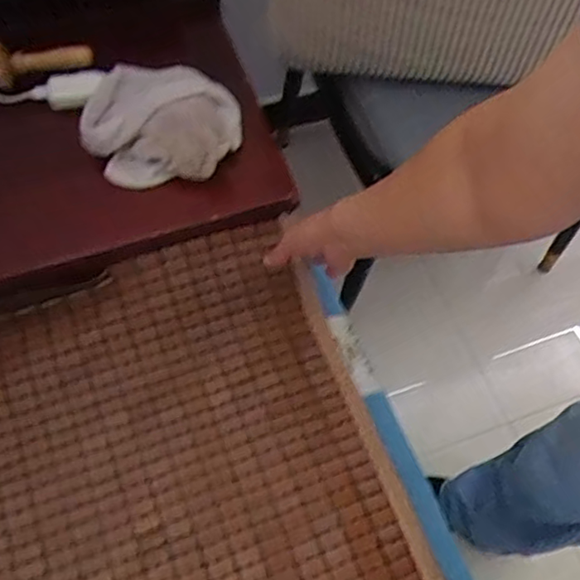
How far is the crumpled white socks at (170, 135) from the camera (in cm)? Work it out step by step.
Edges: (78, 127), (241, 127)
Actual span: about 20.9 cm
Span in pixels = 241 - 78 = 163 px
Focal length: about 600 px
Depth = focal length * actual span / span in pixels = 600 * 20.9 / 163 = 76.9 cm
